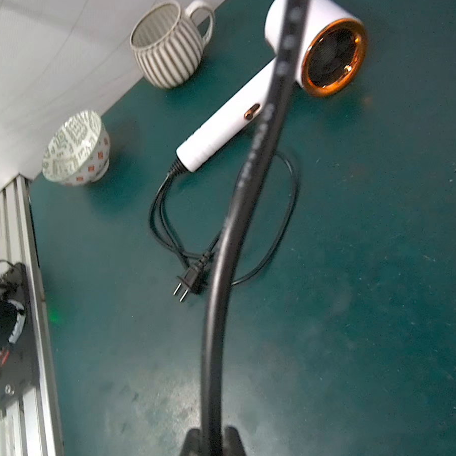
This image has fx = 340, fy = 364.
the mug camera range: 49.2 centimeters
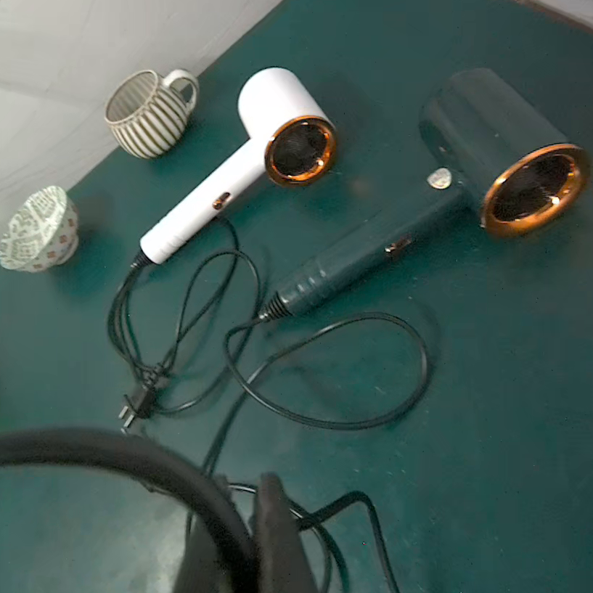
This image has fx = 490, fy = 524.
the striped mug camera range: 62.3 centimeters
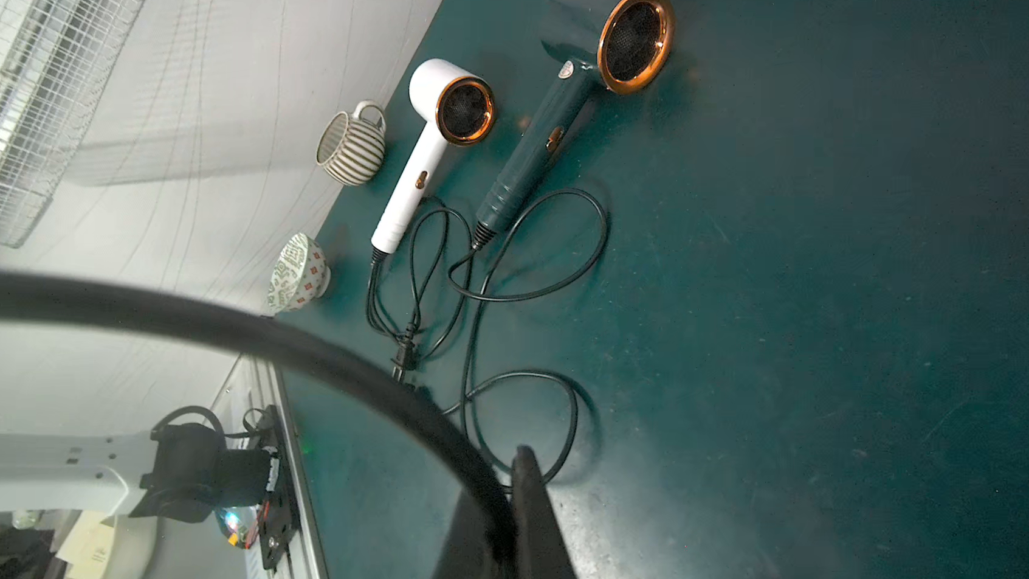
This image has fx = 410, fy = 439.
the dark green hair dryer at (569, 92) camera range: 38.0 centimeters
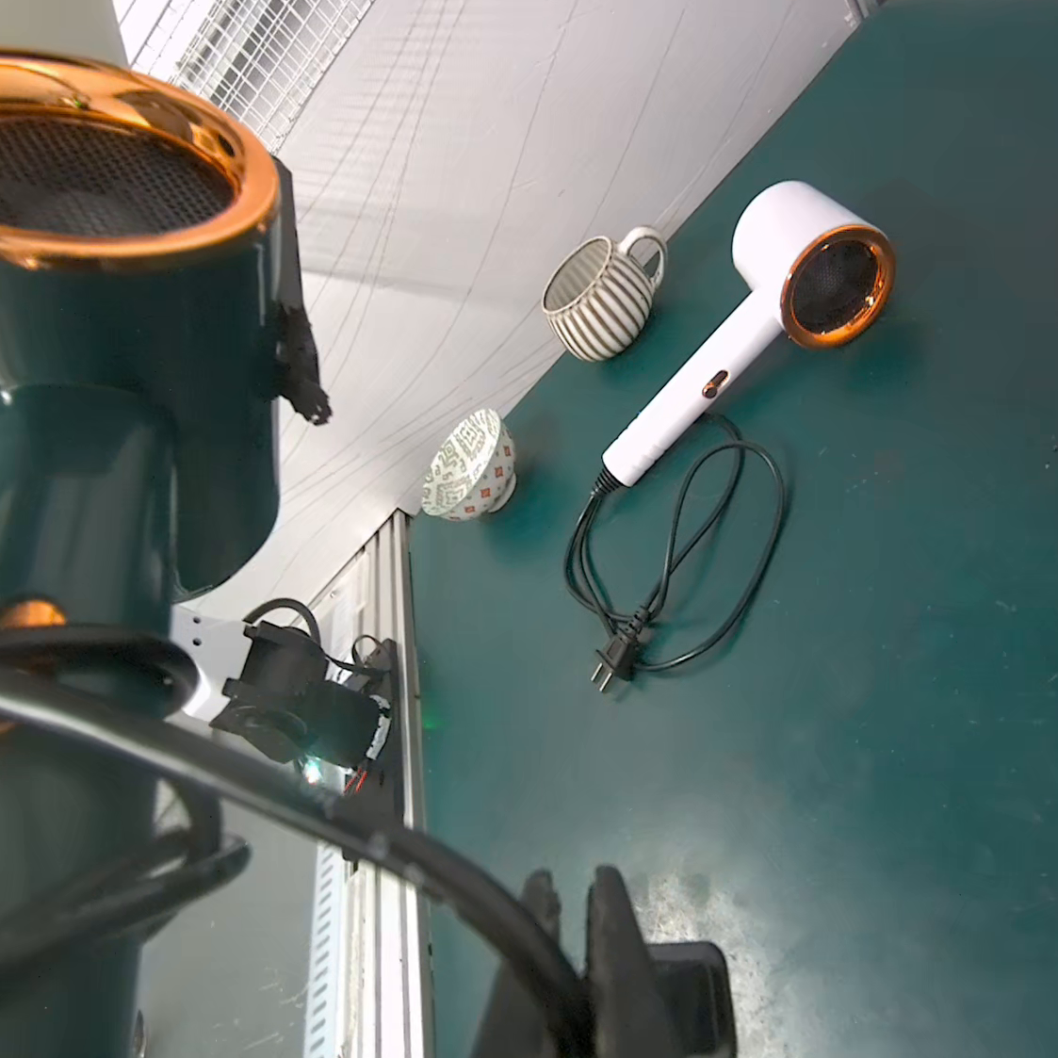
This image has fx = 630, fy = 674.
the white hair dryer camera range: 46.7 centimeters
